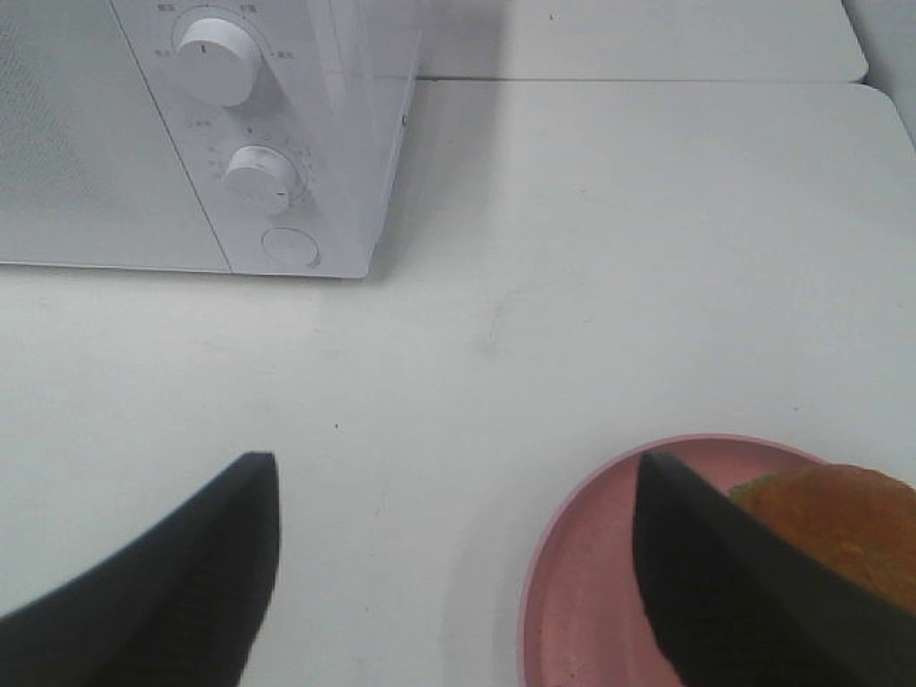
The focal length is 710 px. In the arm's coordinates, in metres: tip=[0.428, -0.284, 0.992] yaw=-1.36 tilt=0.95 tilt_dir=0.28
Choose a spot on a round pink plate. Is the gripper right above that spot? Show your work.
Round pink plate: pixel (587, 593)
Spot straight below the gripper: (501, 685)
Gap right in the image ≈ 0.044 m
Gap up in the image ≈ 0.040 m
Image right, in the arm's axes = (cos(yaw), sin(yaw)) = (cos(-1.36), sin(-1.36)) = (0.209, -0.978)
Image up, in the arm's axes = (-sin(yaw), cos(yaw)) = (0.978, 0.209)
Move = gap right × image right + gap up × image up = 0.044 × (0.209, -0.978) + 0.040 × (0.978, 0.209) = (0.048, -0.035) m
Goal = tip + move = (0.428, -0.284) + (0.048, -0.035) = (0.476, -0.319) m
Length of the move = √(0.048² + (-0.035)²) = 0.059 m
Lined up (within 0.02 m)? 0.059 ≥ 0.02, so no
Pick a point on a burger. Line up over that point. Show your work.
Burger: pixel (845, 528)
Spot straight below the gripper: (501, 685)
Gap right in the image ≈ 0.131 m
Gap up in the image ≈ 0.038 m
Image right, in the arm's axes = (cos(yaw), sin(yaw)) = (cos(-1.36), sin(-1.36)) = (0.209, -0.978)
Image up, in the arm's axes = (-sin(yaw), cos(yaw)) = (0.978, 0.209)
Move = gap right × image right + gap up × image up = 0.131 × (0.209, -0.978) + 0.038 × (0.978, 0.209) = (0.065, -0.120) m
Goal = tip + move = (0.428, -0.284) + (0.065, -0.120) = (0.493, -0.404) m
Length of the move = √(0.065² + (-0.120)²) = 0.136 m
Lined up before the move (within 0.02 m)? 0.136 ≥ 0.02, so no
